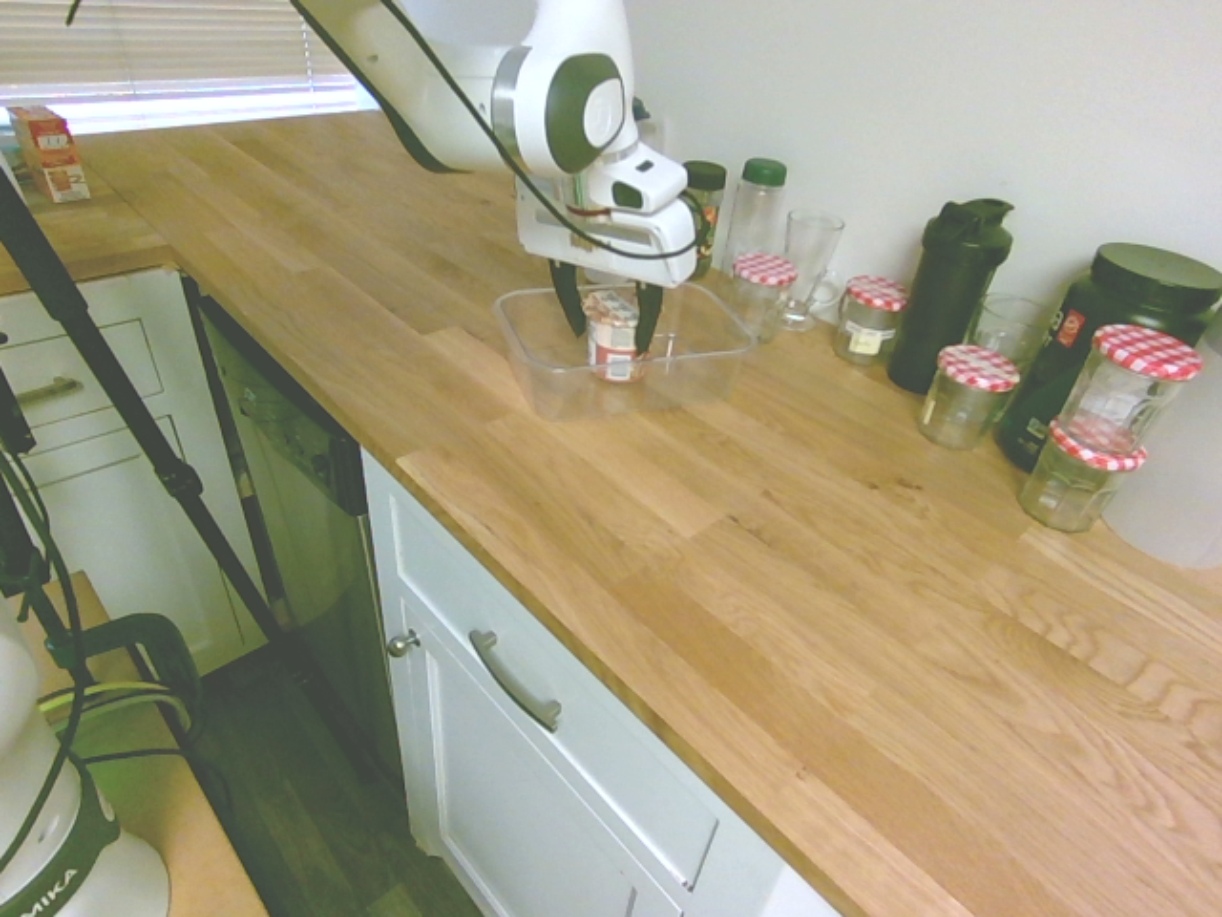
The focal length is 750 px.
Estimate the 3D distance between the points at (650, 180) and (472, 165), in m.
0.15
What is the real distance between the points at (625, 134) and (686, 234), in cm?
10.2
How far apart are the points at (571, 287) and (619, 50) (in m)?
0.25
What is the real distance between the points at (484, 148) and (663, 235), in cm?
17.8
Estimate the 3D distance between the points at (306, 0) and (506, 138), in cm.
16.0
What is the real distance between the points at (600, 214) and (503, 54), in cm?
17.6
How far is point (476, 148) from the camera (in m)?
0.59
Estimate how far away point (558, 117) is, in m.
0.55
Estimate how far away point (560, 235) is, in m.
0.76
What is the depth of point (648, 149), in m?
0.69
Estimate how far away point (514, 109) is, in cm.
55.6
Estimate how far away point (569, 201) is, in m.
0.69
